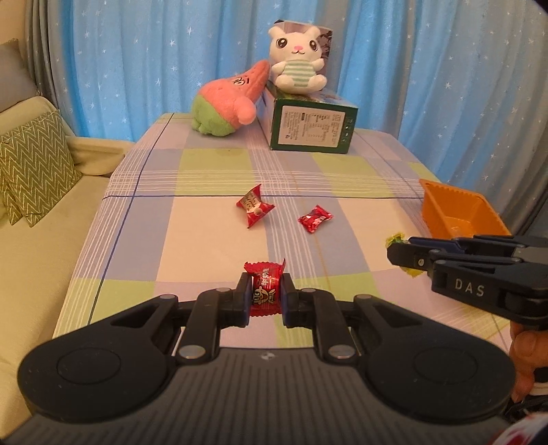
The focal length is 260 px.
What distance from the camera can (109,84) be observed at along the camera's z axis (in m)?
0.891

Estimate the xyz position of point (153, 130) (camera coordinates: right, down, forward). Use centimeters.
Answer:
(-30.8, -23.2, 61.8)

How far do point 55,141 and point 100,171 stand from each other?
27.3cm

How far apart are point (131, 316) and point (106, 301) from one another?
243 mm

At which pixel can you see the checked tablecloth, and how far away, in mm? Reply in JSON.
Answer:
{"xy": [205, 233], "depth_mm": 367}

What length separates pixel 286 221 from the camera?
1.336 ft

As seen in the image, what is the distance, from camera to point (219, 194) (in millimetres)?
438

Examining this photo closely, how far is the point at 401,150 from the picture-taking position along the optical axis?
71.8cm

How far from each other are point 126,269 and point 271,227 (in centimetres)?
22.2

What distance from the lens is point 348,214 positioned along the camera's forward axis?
1.446 feet

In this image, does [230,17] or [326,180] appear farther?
[230,17]

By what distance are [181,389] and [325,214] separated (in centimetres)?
38.6

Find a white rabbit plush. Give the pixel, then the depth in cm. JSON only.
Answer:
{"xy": [296, 63], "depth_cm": 49.7}

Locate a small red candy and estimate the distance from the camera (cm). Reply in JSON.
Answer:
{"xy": [315, 218], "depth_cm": 39.9}

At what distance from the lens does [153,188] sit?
1.414ft

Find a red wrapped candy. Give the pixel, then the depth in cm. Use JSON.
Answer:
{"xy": [264, 287], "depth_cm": 13.9}

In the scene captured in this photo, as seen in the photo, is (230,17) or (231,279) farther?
(230,17)

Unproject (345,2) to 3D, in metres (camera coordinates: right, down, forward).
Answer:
(0.240, -0.653, 0.549)

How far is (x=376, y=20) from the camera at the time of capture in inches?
25.20

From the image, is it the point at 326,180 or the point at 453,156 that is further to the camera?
the point at 453,156

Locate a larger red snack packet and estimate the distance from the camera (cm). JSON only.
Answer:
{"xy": [254, 210], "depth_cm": 38.0}

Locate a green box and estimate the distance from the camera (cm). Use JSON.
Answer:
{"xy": [311, 128], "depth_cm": 56.4}

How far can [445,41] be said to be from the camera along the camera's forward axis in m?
0.589
